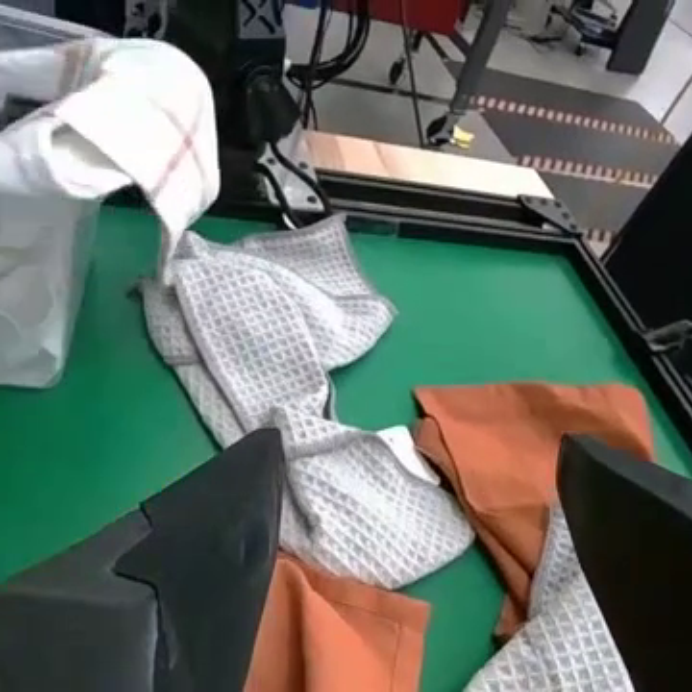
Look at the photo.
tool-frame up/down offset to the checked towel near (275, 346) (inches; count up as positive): -3.5
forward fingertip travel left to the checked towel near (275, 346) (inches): 11.4
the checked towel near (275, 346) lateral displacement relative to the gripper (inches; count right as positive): -2.9
